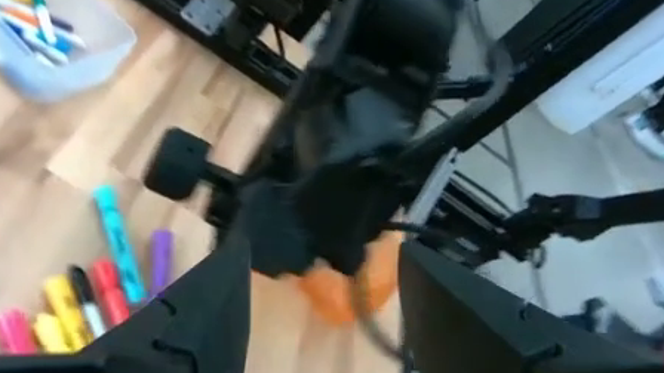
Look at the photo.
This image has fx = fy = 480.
Which image direction, right or left, takes a centred tool toward the yellow marker at [57, 286]?
left
Which direction word would guide someone correctly about where the purple marker at [162, 239] is relative to the yellow marker at [57, 286], right or left?
right
Which border of the frame, right or left, lies furthest from the purple marker at [162, 239]?
right
